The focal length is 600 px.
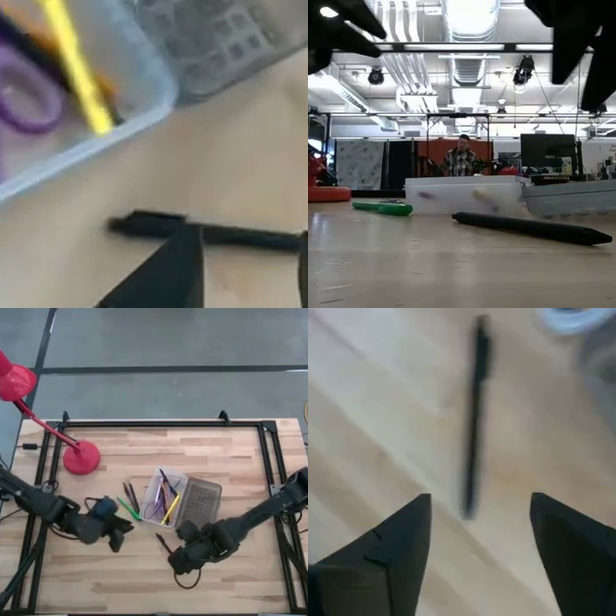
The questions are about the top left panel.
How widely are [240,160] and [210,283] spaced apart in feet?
0.255

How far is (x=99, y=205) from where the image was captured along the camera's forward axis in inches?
11.61

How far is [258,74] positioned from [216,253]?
0.129 metres

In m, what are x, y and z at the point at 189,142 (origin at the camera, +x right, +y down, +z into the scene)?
(0.021, -0.007, 0.336)

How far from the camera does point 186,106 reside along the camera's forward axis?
0.344m

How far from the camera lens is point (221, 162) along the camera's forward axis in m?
0.339

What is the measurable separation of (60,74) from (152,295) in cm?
22.9

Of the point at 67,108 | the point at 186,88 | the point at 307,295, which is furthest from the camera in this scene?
the point at 186,88

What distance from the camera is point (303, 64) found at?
0.408m

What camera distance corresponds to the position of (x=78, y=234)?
0.283 m

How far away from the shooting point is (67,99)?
307mm

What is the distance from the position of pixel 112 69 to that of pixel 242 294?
0.138 meters

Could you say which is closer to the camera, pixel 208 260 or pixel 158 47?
pixel 208 260

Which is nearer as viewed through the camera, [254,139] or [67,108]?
[67,108]

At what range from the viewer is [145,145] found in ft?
1.052

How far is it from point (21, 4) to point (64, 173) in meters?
0.096

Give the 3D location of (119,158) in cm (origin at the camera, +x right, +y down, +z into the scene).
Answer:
(-1.7, 0.2, 31.0)

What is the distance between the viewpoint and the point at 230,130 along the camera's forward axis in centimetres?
35.3

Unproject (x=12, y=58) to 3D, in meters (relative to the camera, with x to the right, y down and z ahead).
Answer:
(-0.067, -0.045, 0.290)

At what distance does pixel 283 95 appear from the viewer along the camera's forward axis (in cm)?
38.5

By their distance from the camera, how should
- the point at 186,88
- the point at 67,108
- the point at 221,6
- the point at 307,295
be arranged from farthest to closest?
the point at 221,6 > the point at 186,88 > the point at 67,108 > the point at 307,295

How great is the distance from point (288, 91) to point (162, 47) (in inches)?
3.69
